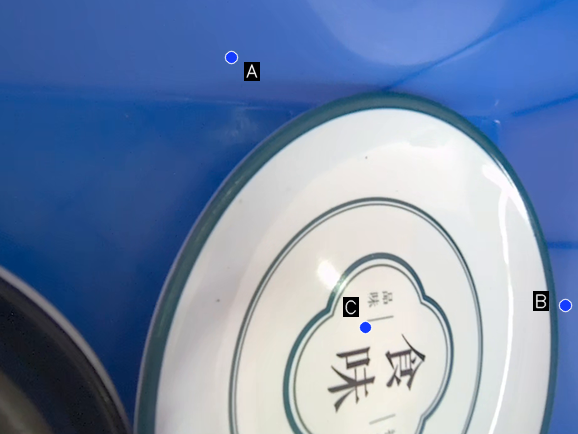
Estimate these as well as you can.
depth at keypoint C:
150 mm
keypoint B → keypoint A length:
174 mm
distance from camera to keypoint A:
111 mm
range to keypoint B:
183 mm
